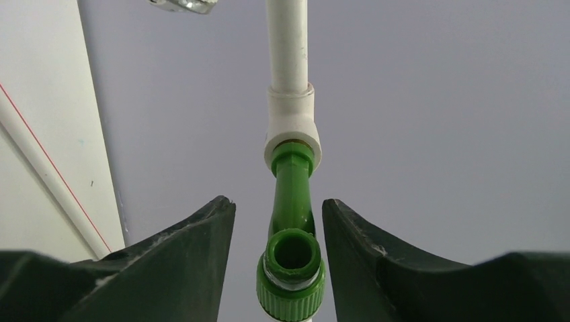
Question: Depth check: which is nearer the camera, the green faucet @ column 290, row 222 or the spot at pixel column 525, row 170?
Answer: the green faucet @ column 290, row 222

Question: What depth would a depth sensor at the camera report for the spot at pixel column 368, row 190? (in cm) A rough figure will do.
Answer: roughly 67 centimeters

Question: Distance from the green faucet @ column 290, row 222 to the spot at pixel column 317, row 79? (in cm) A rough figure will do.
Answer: roughly 54 centimeters

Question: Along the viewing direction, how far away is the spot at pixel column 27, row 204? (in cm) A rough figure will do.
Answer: roughly 42 centimeters

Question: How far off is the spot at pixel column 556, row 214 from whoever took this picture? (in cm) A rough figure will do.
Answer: roughly 69 centimeters

